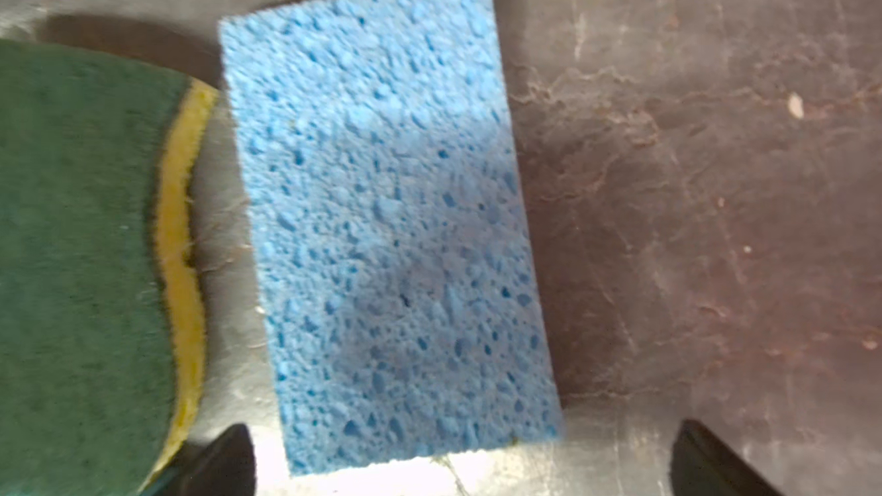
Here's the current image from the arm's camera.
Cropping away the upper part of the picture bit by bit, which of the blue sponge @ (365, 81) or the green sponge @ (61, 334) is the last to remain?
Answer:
the green sponge
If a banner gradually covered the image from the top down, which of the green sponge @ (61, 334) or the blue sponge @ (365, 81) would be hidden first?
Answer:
the blue sponge
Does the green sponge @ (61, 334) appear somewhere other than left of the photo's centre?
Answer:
no
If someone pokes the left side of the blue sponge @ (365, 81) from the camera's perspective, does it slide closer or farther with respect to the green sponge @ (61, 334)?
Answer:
farther
